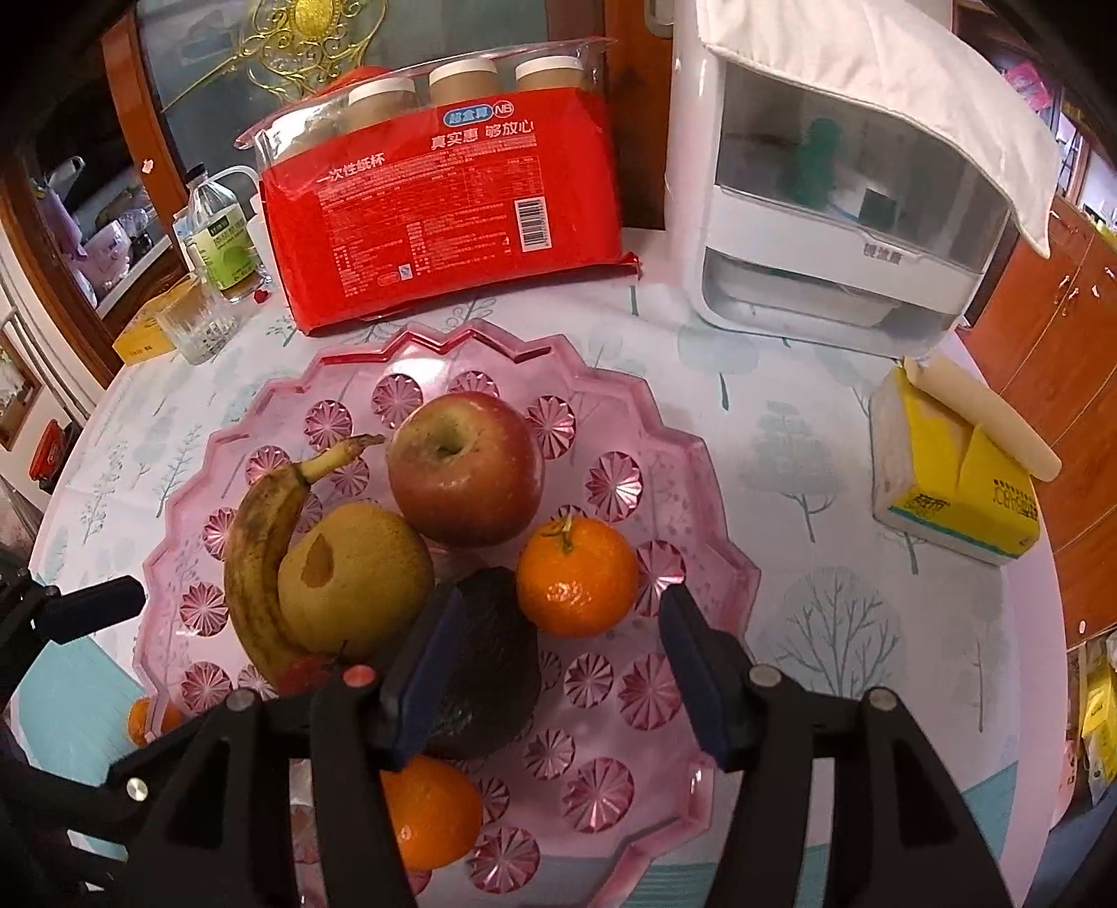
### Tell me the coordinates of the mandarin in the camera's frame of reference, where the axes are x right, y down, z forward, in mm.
[5, 32, 139]

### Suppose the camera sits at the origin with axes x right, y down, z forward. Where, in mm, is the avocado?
[-24, 63, 131]

